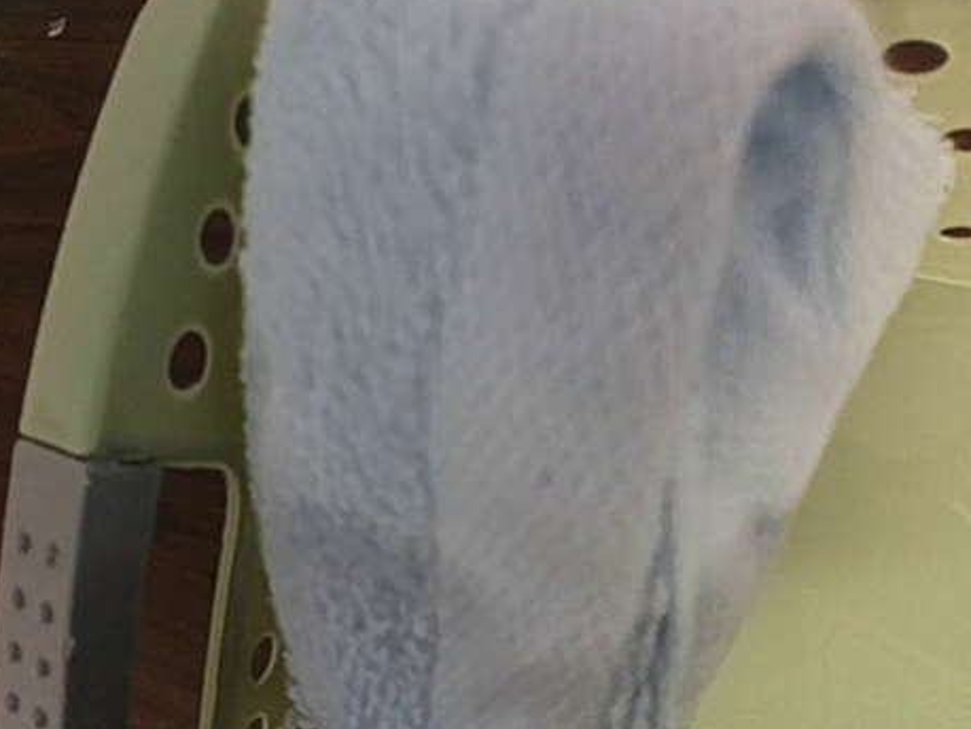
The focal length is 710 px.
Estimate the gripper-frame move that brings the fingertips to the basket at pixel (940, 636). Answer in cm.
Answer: right 9; down 2; forward 1
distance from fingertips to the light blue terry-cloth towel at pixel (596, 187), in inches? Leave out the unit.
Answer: 3
